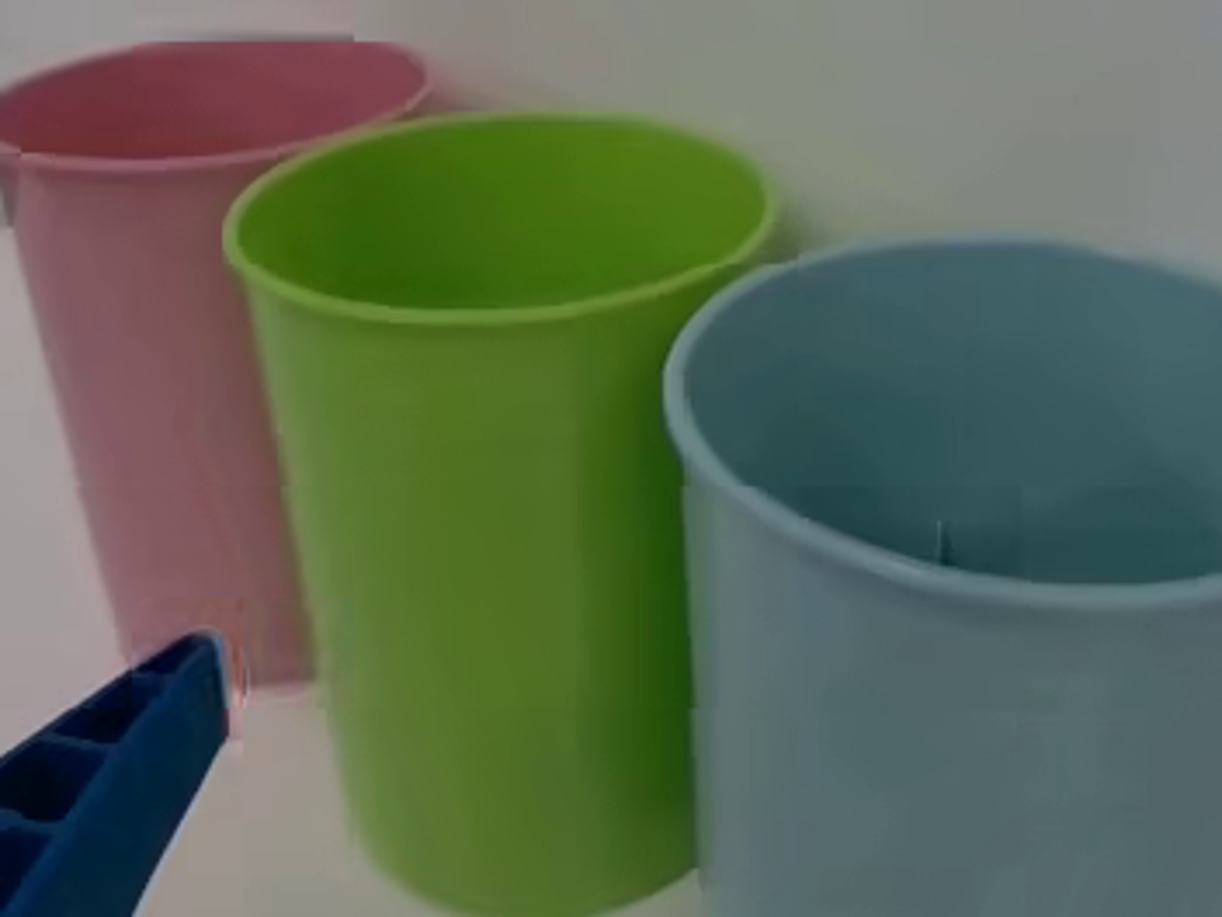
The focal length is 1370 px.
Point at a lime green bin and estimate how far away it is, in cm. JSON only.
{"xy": [480, 467], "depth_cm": 36.7}
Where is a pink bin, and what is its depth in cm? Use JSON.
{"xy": [119, 199], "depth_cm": 44.8}
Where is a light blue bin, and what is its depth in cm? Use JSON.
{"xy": [987, 824], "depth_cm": 27.1}
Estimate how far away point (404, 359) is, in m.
0.350
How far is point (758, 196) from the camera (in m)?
0.430
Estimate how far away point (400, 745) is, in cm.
42.5
